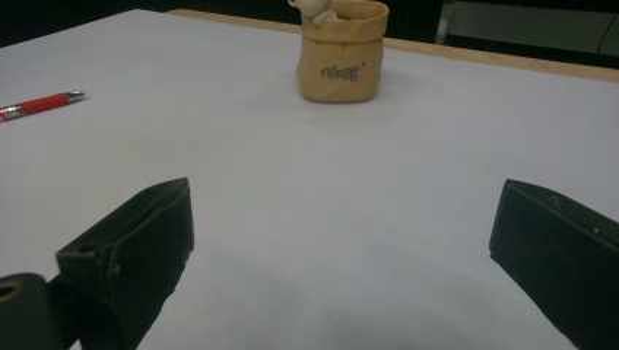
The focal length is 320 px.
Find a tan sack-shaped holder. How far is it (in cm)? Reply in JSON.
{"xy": [340, 61], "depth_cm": 27.7}
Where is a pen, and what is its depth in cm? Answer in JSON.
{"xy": [16, 111], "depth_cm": 30.5}
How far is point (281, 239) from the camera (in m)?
0.189
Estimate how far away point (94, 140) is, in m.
0.275
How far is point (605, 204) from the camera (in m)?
0.199
